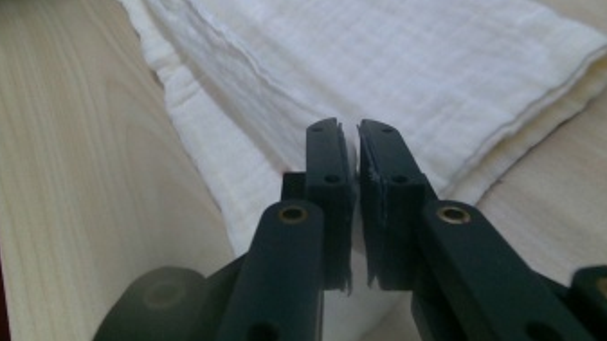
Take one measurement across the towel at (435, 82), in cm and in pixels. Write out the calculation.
True span ≈ 18.3 cm
Opposite edges: (161, 82), (606, 82)
Span in pixels = 606 − 161 = 445 px
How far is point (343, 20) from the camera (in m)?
0.17
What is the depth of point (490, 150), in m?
0.10
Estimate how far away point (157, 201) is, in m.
0.15
